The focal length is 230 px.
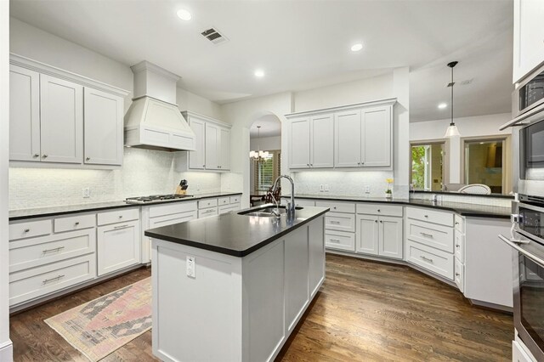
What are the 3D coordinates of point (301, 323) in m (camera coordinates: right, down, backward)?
(0.26, 1.27, -2.10)

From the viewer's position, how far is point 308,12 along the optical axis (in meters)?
2.50

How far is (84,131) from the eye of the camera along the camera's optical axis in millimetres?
2910

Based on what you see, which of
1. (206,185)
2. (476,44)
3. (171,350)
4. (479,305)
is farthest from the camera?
(206,185)

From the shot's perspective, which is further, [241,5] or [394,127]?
[394,127]

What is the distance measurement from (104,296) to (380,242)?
3614mm

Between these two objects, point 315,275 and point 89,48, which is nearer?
point 315,275

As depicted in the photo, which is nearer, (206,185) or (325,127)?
(325,127)

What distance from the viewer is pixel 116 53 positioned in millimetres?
3307

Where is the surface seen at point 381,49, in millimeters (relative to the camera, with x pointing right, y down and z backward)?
(1496, -1798, -3209)

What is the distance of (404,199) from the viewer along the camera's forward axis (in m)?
3.65

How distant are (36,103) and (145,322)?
99.7 inches

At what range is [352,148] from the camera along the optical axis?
4000mm

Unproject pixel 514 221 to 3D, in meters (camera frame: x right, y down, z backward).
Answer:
(1.37, 0.23, -1.32)

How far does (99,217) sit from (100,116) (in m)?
1.32

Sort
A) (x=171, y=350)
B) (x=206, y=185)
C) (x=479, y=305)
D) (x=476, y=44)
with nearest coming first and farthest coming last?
(x=171, y=350) < (x=479, y=305) < (x=476, y=44) < (x=206, y=185)

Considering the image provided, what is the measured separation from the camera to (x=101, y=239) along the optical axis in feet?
9.21

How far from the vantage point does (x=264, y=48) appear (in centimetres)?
322

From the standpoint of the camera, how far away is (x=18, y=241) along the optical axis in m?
2.18

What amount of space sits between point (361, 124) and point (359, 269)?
7.53 feet

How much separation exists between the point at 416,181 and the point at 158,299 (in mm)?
7875

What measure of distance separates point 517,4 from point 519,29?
6.6 inches

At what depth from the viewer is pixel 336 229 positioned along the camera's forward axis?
3875 millimetres
